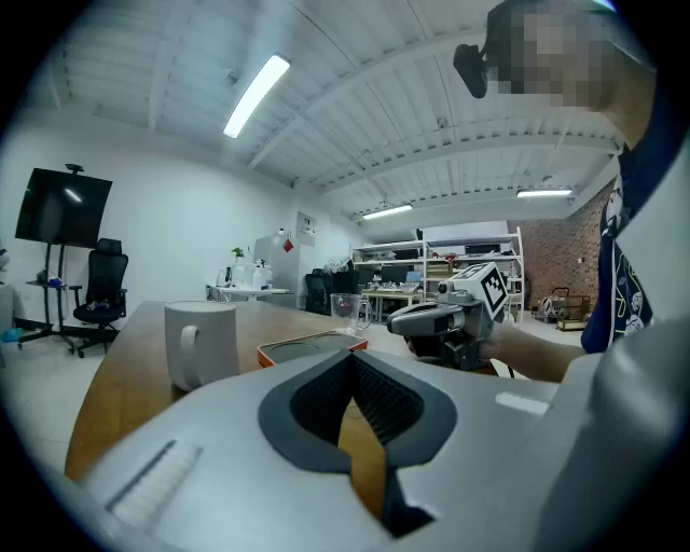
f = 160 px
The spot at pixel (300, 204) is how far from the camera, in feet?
10.2 feet
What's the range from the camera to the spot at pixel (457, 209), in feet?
11.7 feet
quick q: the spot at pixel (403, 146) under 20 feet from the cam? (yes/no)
yes
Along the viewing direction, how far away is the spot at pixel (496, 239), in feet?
10.3 feet
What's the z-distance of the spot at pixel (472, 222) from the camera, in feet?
11.1 feet
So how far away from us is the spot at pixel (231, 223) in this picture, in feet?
7.2 feet
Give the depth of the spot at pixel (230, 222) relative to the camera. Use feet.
7.1 feet
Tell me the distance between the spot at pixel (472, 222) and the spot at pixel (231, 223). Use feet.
16.9 feet
